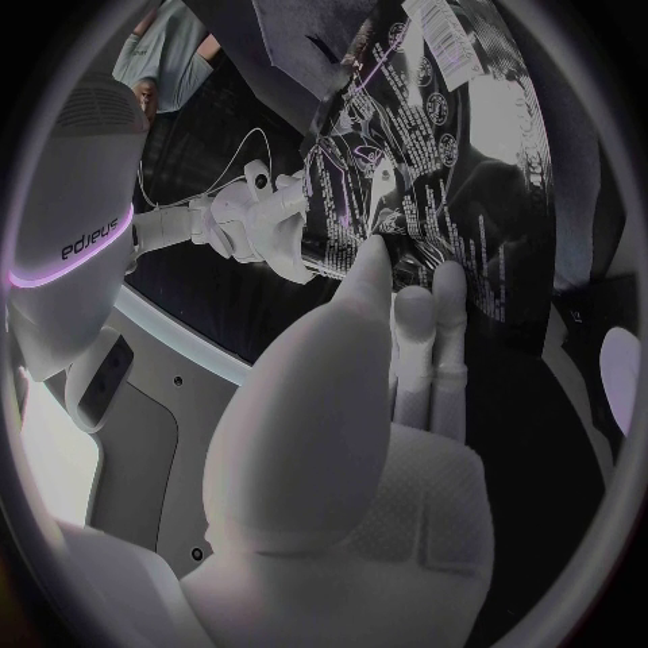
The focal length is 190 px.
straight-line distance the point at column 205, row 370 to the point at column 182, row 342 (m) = 0.30
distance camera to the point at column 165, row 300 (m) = 1.34
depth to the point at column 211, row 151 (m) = 0.87
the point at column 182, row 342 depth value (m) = 1.36
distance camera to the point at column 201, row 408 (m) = 1.30
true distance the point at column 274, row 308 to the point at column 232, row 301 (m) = 0.39
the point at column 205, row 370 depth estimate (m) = 1.43
